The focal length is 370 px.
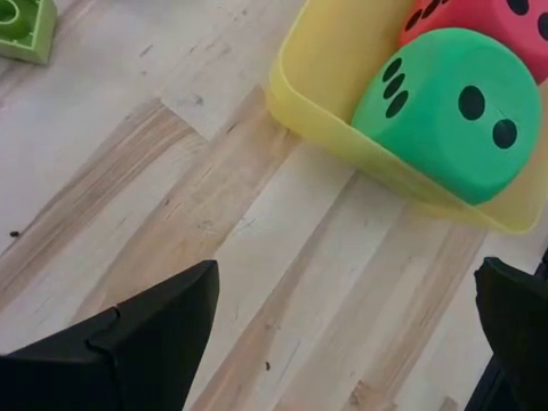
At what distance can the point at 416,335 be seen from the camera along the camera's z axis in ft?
0.872

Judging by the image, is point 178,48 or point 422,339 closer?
point 178,48

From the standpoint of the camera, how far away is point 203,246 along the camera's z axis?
0.230 m

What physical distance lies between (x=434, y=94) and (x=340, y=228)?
0.109m

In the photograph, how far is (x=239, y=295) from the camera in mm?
234

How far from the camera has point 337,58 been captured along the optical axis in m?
0.252

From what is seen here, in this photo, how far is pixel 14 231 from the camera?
0.677ft

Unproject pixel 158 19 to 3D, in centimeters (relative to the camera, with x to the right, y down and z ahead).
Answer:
(-6.8, -10.9, 22.5)

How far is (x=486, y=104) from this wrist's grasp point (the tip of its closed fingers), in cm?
13.5

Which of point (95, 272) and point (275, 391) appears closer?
point (95, 272)

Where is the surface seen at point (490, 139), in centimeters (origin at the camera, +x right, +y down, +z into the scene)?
(11.3, -3.4, 18.2)

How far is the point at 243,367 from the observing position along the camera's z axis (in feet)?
0.769

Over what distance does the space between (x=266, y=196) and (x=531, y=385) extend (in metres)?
0.181

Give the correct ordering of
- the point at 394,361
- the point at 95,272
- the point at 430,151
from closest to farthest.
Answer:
the point at 430,151 < the point at 95,272 < the point at 394,361

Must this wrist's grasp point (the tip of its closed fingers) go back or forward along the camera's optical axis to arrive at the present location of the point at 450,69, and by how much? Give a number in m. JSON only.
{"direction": "forward", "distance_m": 0.069}

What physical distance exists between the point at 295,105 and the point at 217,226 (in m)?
0.088

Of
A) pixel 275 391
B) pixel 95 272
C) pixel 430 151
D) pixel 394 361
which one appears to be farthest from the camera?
pixel 394 361

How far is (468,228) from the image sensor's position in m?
0.280

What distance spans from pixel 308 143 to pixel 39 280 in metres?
0.173

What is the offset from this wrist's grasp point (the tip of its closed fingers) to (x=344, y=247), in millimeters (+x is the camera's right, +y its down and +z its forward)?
(28, 9, 145)

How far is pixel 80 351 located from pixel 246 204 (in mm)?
177

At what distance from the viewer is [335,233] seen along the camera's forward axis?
251mm

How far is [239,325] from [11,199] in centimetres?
14.2

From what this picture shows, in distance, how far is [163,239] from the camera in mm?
224

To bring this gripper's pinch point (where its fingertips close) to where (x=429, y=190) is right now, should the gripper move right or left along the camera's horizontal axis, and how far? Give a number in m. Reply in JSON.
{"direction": "right", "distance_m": 0.068}

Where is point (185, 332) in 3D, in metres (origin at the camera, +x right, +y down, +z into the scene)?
(-0.020, 0.029, 0.087)

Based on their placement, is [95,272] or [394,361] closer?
[95,272]
